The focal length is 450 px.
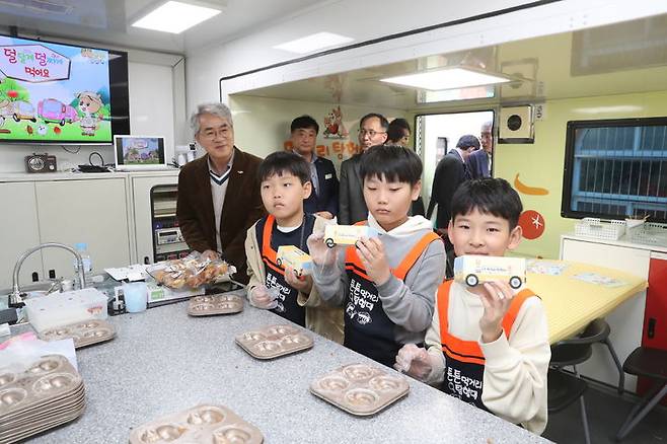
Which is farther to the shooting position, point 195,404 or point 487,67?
point 487,67

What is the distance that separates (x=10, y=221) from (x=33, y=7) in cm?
161

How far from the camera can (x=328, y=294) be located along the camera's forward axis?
1725mm

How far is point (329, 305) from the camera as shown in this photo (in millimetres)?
1864

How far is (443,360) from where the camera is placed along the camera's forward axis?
1.38 metres

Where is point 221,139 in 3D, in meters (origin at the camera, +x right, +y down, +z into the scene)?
(-0.66, -0.49, 2.64)

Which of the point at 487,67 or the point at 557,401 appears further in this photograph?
the point at 487,67

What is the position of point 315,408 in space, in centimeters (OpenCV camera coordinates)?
(-5, 48, 117)

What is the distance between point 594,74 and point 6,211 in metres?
4.29

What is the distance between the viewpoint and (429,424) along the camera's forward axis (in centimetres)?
110

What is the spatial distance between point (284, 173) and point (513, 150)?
2989mm

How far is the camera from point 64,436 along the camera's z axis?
3.52ft

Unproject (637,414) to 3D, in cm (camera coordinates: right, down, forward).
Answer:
(185, 117, 274)

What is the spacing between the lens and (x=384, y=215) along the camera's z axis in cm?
162

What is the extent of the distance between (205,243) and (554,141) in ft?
10.1

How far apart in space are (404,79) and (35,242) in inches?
126

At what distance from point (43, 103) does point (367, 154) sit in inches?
137

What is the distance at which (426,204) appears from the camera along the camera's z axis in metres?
5.48

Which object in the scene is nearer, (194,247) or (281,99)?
(194,247)

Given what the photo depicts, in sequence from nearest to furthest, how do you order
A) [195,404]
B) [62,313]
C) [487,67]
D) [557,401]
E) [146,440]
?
[146,440], [195,404], [62,313], [557,401], [487,67]

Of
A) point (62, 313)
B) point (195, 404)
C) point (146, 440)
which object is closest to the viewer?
point (146, 440)

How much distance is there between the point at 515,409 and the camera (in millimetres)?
1176

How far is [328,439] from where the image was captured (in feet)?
3.41
